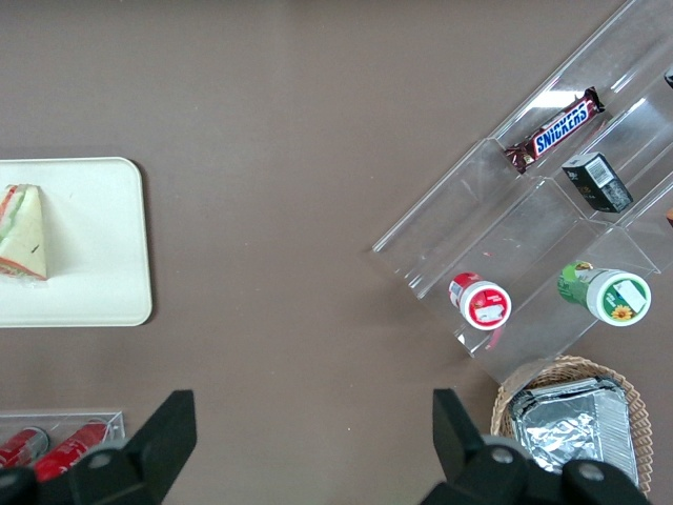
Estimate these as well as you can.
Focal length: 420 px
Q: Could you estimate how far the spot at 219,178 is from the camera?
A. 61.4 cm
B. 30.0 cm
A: A. 61.4 cm
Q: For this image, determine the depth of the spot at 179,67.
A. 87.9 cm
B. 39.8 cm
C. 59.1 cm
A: C. 59.1 cm
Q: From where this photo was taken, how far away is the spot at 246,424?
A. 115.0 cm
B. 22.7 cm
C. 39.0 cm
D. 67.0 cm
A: D. 67.0 cm
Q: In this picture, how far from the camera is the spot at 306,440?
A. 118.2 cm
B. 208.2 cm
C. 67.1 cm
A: C. 67.1 cm
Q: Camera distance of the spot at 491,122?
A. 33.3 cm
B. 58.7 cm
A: B. 58.7 cm
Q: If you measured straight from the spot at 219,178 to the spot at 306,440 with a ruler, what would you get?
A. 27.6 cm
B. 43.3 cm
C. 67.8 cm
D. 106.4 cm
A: B. 43.3 cm
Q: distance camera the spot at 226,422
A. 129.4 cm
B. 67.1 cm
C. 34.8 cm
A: B. 67.1 cm
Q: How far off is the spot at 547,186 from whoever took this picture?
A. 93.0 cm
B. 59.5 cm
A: B. 59.5 cm
